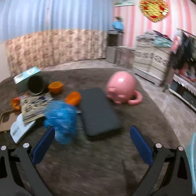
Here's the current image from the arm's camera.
Operator: Which is nearer to us in this shot, the surface at 58,155 or the surface at 163,121? Answer in a sentence.
Robot: I'd say the surface at 58,155.
Operator: Measure how far the surface at 162,47 and the blue plastic bag at 61,119 are from each other. Measure in cm. A rough figure will do. Answer in a sentence.
Robot: I get 191 cm.
Operator: Camera distance of the blue plastic bag at 61,119? Measure in cm. A rough figure will do. Tell me briefly.
Robot: Depth: 14 cm.
Operator: Between the surface at 163,121 and the surface at 46,48, how far is it? Measure in cm. A rough figure will do. Tell me briefly.
Robot: Around 237 cm.
Operator: How much distance separates the camera from the surface at 162,47? Measure in cm. A rough figure will do. Tell me briefly.
Robot: 121 cm.
